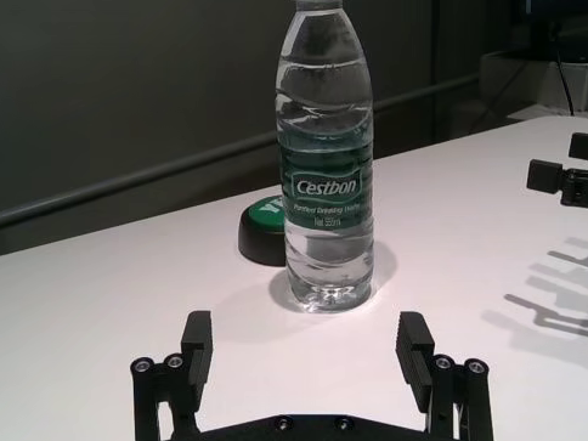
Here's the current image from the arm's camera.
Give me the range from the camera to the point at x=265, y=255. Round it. 40cm.
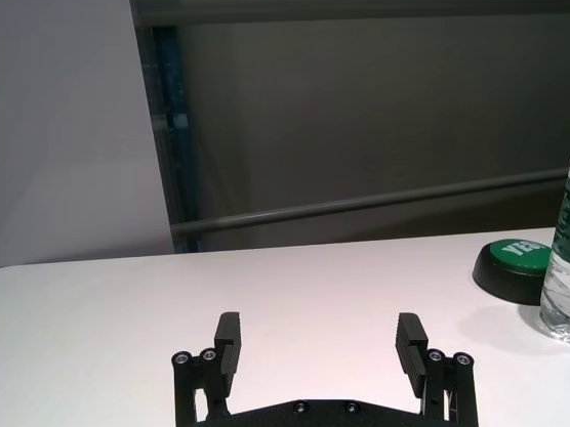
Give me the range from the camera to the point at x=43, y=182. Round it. 47cm.
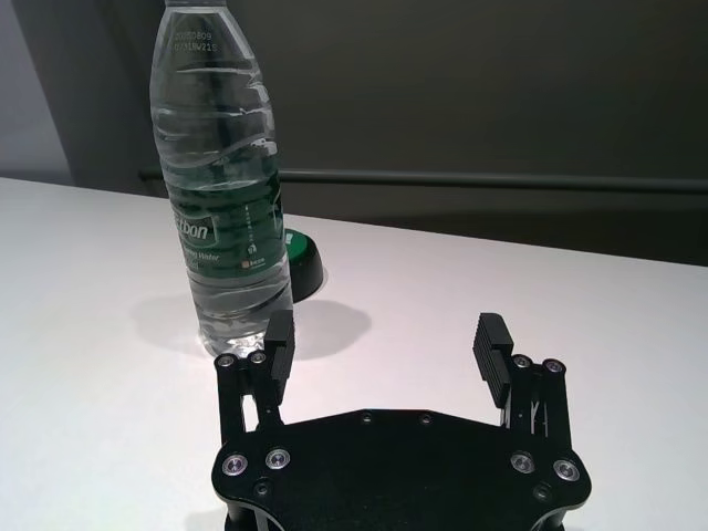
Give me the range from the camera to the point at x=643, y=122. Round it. 77cm.
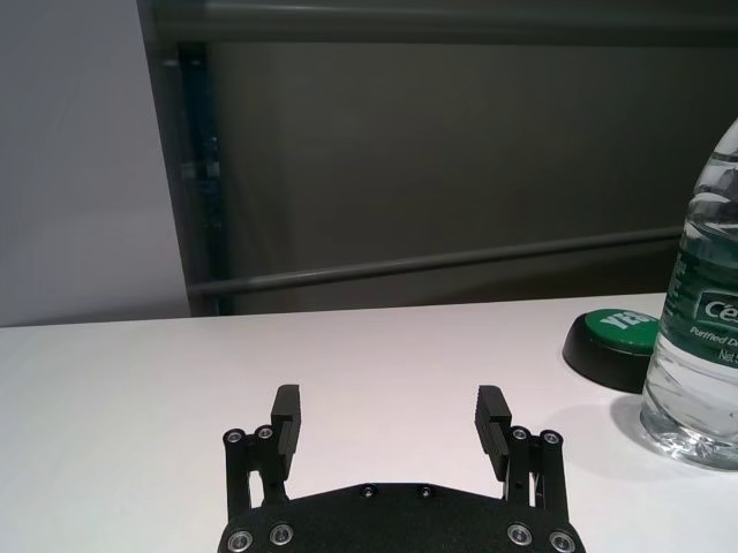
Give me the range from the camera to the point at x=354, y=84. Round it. 77cm.
